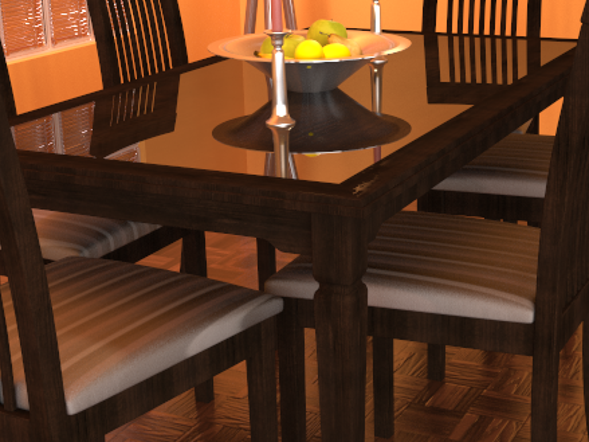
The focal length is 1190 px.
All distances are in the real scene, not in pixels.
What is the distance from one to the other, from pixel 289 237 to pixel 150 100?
1.86 ft

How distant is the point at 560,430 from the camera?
2018 millimetres

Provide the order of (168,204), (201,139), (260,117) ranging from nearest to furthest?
(168,204) < (201,139) < (260,117)

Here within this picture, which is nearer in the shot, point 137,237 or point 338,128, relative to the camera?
point 338,128

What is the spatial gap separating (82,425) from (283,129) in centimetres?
56

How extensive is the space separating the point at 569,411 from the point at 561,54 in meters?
0.68

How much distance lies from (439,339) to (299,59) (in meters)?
0.51

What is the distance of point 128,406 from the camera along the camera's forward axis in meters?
1.38

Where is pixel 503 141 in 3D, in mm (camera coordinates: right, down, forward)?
(401, -152, 2265)

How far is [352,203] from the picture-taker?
1350 mm

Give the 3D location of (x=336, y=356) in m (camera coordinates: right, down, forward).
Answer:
(0.05, 0.17, 1.45)

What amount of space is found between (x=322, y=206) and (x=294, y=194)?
1.6 inches

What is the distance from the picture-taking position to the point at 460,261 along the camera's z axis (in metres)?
1.61

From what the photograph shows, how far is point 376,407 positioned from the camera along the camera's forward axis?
2.00 meters

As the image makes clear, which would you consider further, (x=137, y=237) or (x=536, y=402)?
(x=137, y=237)

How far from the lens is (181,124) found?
1.75 metres

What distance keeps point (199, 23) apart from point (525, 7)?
99cm

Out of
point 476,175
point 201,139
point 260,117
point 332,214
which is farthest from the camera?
point 476,175

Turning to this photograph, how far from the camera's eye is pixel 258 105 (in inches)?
73.4

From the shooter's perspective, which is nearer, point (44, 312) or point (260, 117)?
point (44, 312)

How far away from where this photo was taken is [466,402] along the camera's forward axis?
84.0 inches

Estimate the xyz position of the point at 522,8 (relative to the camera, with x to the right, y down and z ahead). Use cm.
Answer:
(67, -62, 346)

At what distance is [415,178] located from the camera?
1.47 metres
